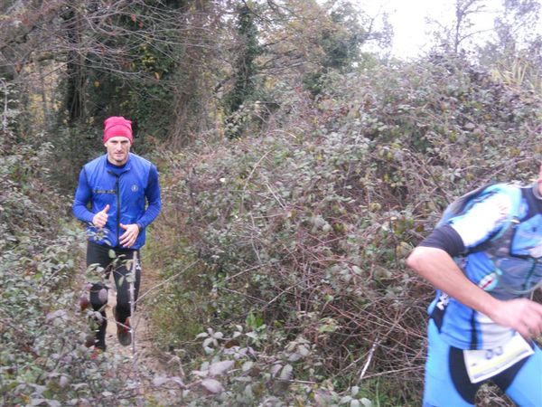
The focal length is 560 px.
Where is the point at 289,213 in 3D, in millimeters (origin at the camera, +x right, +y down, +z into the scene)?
(145, 81, 4398)

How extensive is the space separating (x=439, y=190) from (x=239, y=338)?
1.85 m

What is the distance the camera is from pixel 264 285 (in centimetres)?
448

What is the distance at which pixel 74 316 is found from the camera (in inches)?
123

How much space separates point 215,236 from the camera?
5.02 meters

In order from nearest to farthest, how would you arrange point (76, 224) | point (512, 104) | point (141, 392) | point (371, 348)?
point (141, 392)
point (371, 348)
point (512, 104)
point (76, 224)

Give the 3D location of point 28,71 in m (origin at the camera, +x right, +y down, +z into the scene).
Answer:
(-4.78, -2.59, 11.09)

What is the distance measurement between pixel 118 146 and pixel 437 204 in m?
2.53

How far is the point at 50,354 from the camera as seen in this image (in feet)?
9.34

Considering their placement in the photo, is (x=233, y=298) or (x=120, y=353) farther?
(x=233, y=298)

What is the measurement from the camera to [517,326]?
213 cm

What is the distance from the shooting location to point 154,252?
24.0 feet

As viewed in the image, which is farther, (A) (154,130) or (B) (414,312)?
(A) (154,130)

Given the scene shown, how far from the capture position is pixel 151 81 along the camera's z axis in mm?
13297

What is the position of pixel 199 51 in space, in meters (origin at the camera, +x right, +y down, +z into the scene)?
(-1.76, -3.74, 13.81)

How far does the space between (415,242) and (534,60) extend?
16.2 ft

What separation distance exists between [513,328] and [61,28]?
1029cm

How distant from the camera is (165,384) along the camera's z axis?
8.43 feet

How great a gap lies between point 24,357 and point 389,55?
5.94 m

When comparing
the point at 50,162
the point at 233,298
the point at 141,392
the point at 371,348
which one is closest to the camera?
the point at 141,392

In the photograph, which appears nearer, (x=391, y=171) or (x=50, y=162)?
(x=391, y=171)

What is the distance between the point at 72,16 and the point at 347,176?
27.2 feet

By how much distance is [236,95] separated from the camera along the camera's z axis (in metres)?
17.7
